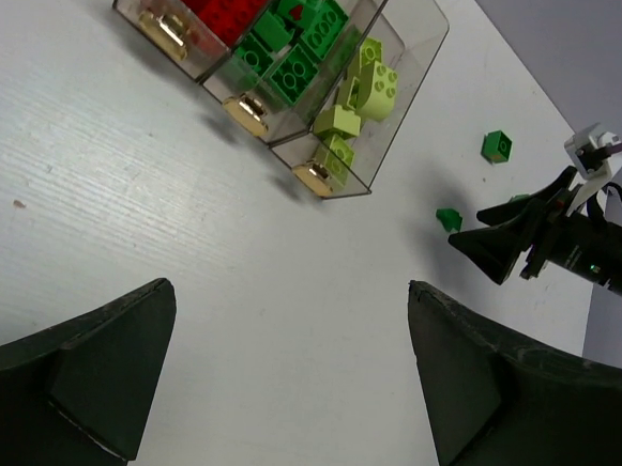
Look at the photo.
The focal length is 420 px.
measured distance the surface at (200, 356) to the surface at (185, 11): 25.3 centimetres
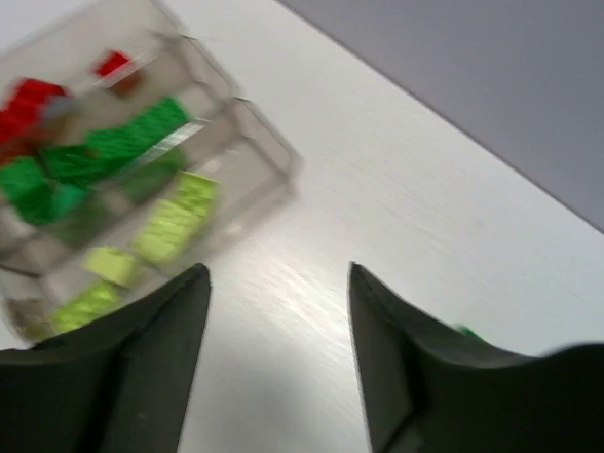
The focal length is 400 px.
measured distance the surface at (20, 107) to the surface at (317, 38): 28.6 centimetres
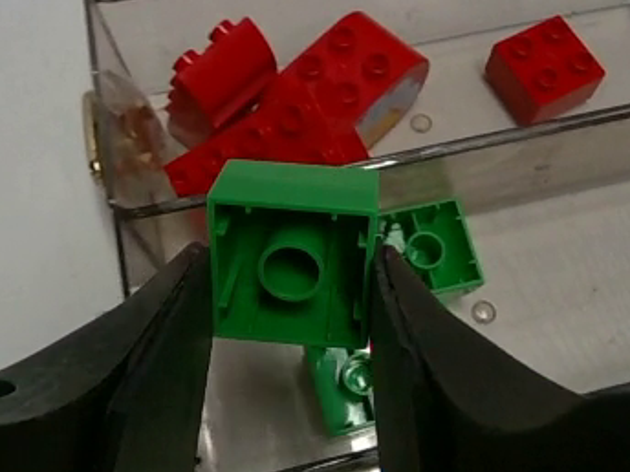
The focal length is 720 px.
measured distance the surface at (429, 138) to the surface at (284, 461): 13.2 centimetres
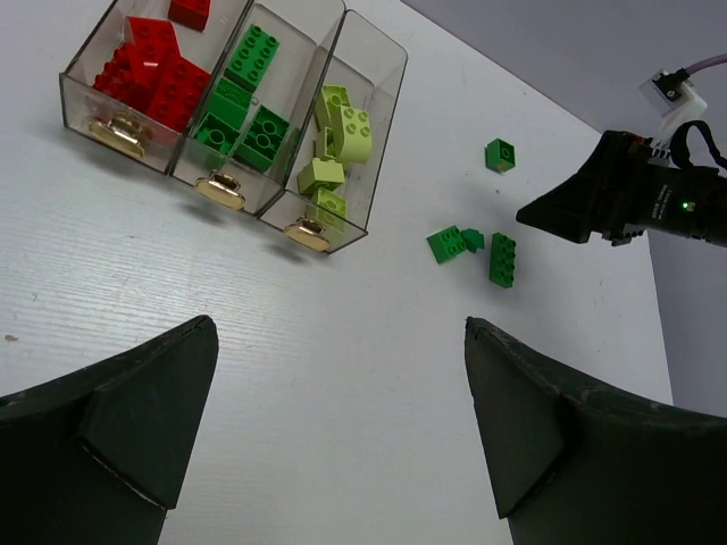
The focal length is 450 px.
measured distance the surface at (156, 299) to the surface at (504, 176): 46.8 centimetres
